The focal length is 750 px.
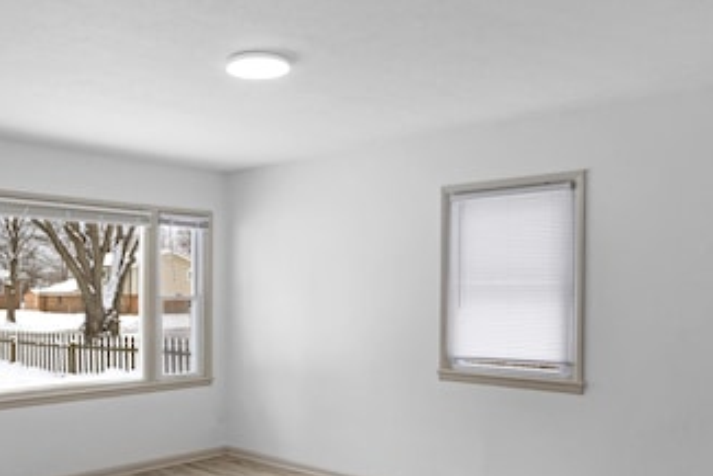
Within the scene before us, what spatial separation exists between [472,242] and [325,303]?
1.34m

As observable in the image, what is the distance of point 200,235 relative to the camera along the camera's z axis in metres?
6.59

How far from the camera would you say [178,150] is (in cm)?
566

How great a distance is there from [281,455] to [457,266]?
225 centimetres

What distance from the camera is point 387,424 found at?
5510 mm

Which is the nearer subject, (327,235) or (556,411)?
(556,411)

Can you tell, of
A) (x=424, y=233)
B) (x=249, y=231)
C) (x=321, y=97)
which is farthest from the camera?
(x=249, y=231)

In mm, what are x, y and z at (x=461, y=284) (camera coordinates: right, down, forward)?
(696, 325, 5245)

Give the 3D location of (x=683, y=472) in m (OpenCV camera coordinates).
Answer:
(1.78, 1.30, 4.29)

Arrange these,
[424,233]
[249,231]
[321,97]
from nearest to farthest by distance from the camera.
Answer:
[321,97] → [424,233] → [249,231]

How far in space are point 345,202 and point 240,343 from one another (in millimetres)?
1649

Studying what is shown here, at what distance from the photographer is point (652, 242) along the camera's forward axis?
4.51 meters

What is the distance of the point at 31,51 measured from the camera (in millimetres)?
3376

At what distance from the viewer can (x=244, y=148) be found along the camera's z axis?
222 inches

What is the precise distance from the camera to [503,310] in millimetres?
5045

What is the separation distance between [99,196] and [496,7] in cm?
366

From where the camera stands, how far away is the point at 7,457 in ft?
16.3

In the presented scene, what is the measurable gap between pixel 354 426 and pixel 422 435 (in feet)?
2.02

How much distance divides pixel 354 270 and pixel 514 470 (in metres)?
1.87

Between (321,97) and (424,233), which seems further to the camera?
(424,233)

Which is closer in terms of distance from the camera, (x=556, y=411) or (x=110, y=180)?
(x=556, y=411)

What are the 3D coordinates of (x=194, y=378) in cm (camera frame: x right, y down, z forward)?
(-142, 122, 637)

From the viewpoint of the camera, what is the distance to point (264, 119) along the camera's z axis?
4.79 meters
